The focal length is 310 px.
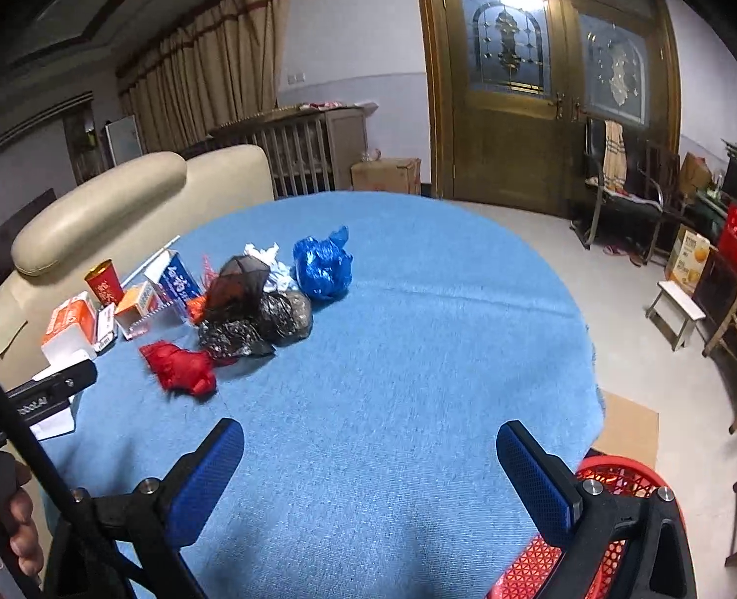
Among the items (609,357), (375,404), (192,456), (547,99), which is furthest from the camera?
(547,99)

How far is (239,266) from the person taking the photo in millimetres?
260

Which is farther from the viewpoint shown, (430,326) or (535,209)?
(535,209)

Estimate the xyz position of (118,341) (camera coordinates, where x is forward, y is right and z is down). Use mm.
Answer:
(354, -390, 53)

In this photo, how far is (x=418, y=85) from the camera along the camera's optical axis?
2002 millimetres

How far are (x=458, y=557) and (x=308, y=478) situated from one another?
4.75 inches

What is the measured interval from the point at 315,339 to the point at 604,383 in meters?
1.155

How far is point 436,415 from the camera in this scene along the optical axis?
0.226 m

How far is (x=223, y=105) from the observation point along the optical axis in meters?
2.465

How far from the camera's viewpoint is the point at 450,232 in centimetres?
50.4

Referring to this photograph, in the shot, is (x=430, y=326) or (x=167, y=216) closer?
(x=430, y=326)

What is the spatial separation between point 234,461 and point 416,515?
0.135 meters

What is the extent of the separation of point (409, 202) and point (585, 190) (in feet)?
7.561

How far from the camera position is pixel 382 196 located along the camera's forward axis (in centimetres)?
71.2

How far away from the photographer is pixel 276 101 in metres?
2.398

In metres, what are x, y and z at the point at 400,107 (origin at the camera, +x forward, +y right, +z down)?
(2.164, 0.264, -1.601)

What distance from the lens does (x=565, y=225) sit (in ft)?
6.779

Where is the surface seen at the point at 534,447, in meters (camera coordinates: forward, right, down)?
(0.080, 0.054, 0.046)

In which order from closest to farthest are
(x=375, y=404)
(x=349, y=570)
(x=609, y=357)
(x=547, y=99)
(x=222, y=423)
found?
(x=222, y=423) → (x=349, y=570) → (x=375, y=404) → (x=609, y=357) → (x=547, y=99)

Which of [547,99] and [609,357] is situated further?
[547,99]

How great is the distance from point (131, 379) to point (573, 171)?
2845mm

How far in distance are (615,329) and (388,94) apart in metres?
2.320

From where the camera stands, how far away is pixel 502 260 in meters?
0.417
